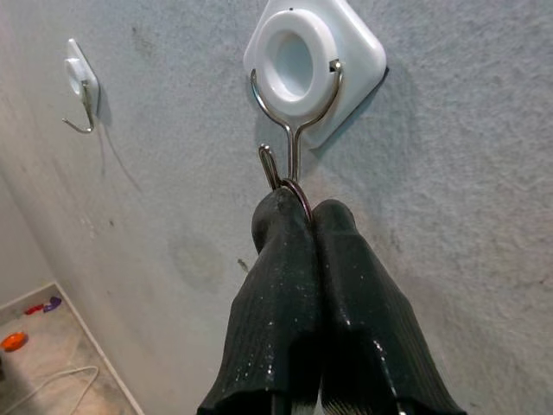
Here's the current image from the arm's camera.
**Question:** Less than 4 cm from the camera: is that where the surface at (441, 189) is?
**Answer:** No

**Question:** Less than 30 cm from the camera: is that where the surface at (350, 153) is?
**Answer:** Yes

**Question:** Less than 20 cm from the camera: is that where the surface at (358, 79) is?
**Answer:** Yes

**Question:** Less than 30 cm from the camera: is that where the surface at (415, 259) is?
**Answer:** Yes

